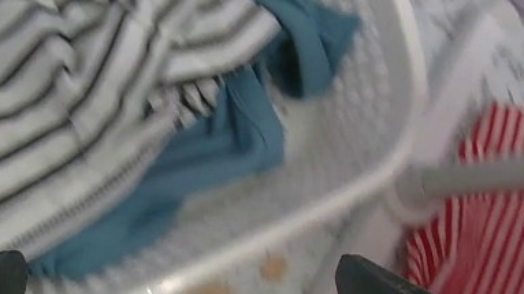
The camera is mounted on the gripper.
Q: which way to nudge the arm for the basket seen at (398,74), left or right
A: That's right.
